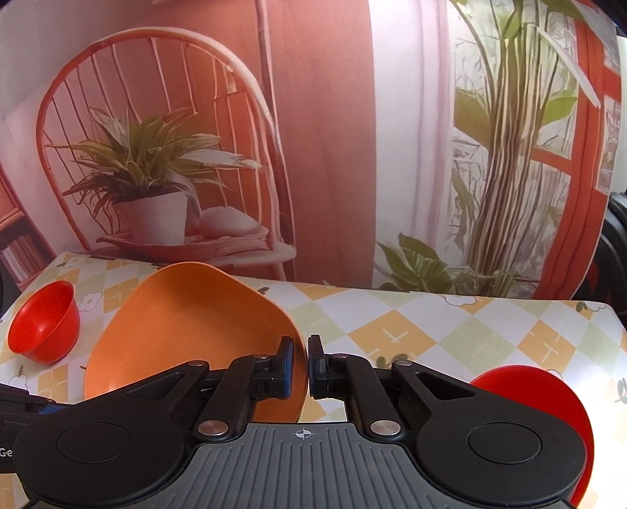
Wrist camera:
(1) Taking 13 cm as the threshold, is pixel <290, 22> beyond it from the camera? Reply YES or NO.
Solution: YES
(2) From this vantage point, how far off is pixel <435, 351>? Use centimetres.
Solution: 22.8 cm
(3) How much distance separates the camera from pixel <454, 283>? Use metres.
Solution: 0.409 m
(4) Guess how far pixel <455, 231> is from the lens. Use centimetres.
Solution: 36.7 cm
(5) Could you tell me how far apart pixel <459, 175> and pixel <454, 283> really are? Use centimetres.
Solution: 17.2 cm
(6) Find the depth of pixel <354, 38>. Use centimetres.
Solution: 23.0 cm
